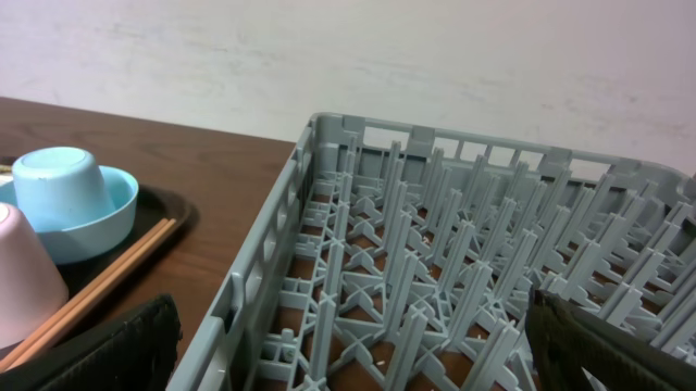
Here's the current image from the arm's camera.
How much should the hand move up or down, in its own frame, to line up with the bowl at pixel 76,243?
The gripper's vertical error to the bowl at pixel 76,243, expressed in its own frame, is 0.091 meters down.
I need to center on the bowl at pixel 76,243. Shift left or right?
Aligning the TCP with the bowl at pixel 76,243 requires a shift to the left.
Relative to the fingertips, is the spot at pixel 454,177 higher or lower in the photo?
The spot at pixel 454,177 is higher in the photo.
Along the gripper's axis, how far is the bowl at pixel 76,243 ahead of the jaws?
The approach-axis offset between the TCP and the bowl at pixel 76,243 is 0.180 meters.
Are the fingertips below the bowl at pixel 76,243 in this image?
Yes.
